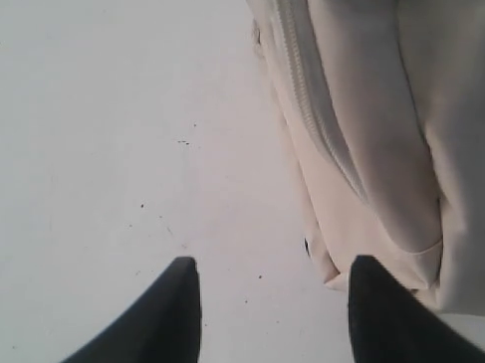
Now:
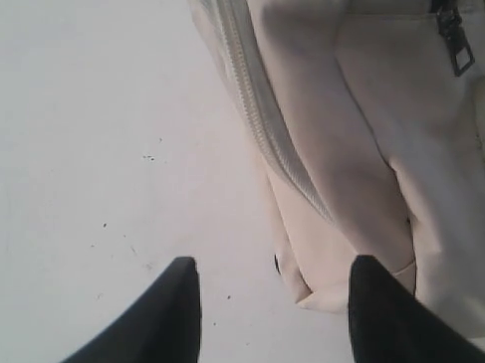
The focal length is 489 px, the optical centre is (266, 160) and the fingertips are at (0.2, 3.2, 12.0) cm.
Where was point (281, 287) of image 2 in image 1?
[311, 268]
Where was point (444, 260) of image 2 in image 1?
[470, 239]
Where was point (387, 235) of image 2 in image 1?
[417, 213]
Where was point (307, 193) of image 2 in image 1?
[345, 169]
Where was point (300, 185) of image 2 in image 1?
[339, 160]
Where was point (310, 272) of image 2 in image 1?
[337, 254]
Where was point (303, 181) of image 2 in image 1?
[342, 156]
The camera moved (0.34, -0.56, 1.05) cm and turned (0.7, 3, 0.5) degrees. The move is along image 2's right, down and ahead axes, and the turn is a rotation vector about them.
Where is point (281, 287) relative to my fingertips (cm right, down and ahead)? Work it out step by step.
Same point in image 1: (311, 268)
Lens distortion: small
With the camera's turn undone = (311, 268) rotated by (-0.7, -3, -0.5) degrees = (286, 274)
Parallax in y = 274 - 287 = -13 px
Pixels from centre = 274 - 160 = 114 px
Depth = (focal length · move down - pixels from centre · move ahead) / parallax = (489 · (-0.56) - 114 · 1.05) / (-13) = (-273.84 - 119.7) / (-13) = -393.54 / (-13) = 30.3 cm
Right of the camera = (x - centre x) · depth / focal length = (281 - 266) · 30.3 / 489 = 0.9 cm
Down from the camera = (y - centre y) · depth / focal length = (287 - 160) · 30.3 / 489 = 7.9 cm
Offset = (right, down, depth) - fingertips = (0.9, 7.9, 30.3) - (0.2, 3.2, 12.0) = (0.7, 4.7, 18.3) cm
Would closing now pinch that exact spot? no
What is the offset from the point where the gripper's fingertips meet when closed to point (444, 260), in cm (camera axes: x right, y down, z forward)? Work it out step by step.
Same point in image 1: (470, 239)
Lens distortion: small
With the camera's turn undone = (470, 239) rotated by (-0.7, -3, -0.5) degrees = (442, 242)
Parallax in y = 242 - 260 = -18 px
Pixels from centre = 242 - 160 = 82 px
Depth = (focal length · move down - pixels from centre · move ahead) / parallax = (489 · (-0.56) - 82 · 1.05) / (-18) = (-273.84 - 86.1) / (-18) = -359.94 / (-18) = 20.0 cm
Right of the camera = (x - centre x) · depth / focal length = (444 - 266) · 20.0 / 489 = 7.3 cm
Down from the camera = (y - centre y) · depth / focal length = (260 - 160) · 20.0 / 489 = 4.1 cm
Offset = (right, down, depth) - fingertips = (7.3, 4.1, 20.0) - (0.2, 3.2, 12.0) = (7.1, 0.9, 8.0) cm
Would closing now pinch that exact spot? no
